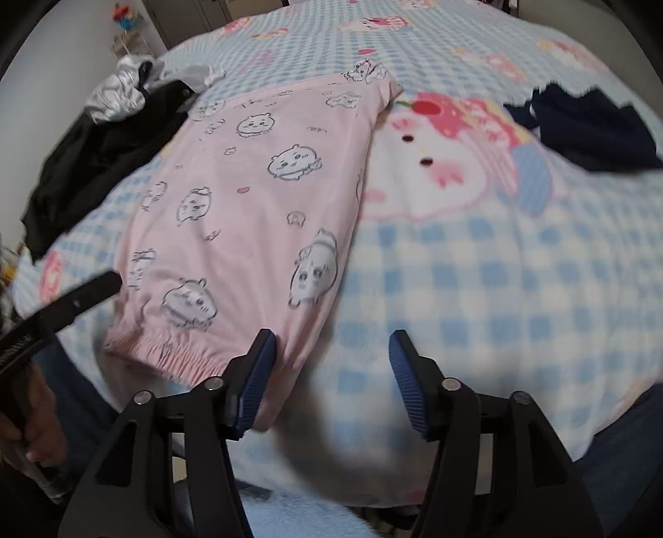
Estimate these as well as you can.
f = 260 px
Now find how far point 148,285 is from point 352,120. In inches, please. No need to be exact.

Close to 9 inches.

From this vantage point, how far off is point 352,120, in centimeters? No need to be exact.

Somewhere near 20 centimeters.

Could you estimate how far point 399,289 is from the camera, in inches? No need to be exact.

Close to 5 inches.

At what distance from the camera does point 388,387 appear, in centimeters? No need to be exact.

It's about 11 centimeters away.

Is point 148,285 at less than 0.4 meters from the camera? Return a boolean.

True

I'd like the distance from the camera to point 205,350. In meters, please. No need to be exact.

0.13 meters.

